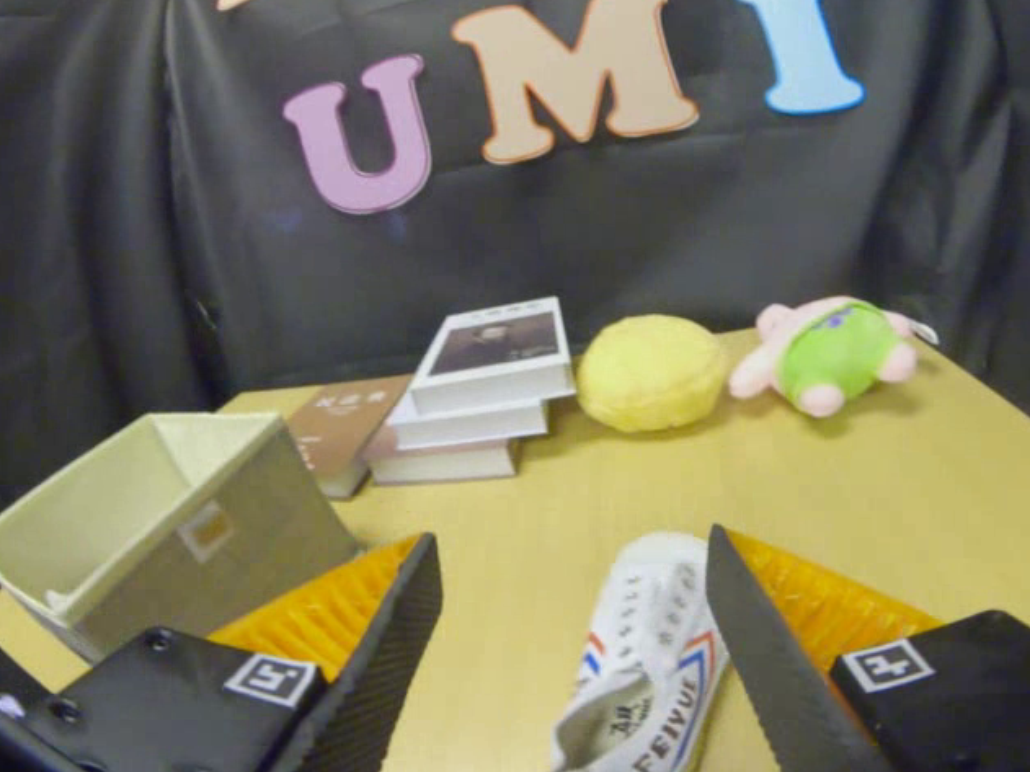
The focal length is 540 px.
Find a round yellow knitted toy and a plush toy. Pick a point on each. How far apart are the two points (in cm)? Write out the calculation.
Round yellow knitted toy: pixel (653, 366), depth ≈ 55.6 cm
Plush toy: pixel (834, 341), depth ≈ 50.7 cm
Difference in the image plane ≈ 18.7 cm
Depth difference = 55.6 - 50.7 = 4.9 cm
Distance = sqrt(difference in the image plane^2 + depth difference^2) = sqrt(18.7^2 + 4.9^2) = 19.3 cm
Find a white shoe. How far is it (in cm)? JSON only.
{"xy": [674, 679], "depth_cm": 21.6}
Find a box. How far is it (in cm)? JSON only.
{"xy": [175, 529], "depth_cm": 23.9}
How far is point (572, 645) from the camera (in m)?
0.310
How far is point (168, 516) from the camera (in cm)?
23.7
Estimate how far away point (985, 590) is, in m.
0.252
